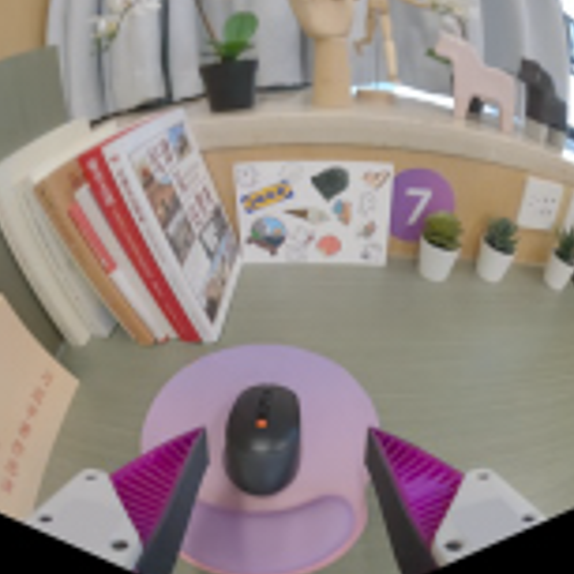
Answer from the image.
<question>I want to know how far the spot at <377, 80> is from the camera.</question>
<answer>The distance between the lens and the spot at <377, 80> is 26.8 inches.</answer>
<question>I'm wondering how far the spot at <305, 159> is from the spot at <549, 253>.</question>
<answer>Measured point to point, the spot at <549, 253> and the spot at <305, 159> are 18.3 inches apart.</answer>
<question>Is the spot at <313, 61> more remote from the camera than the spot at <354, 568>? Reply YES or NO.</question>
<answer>YES</answer>
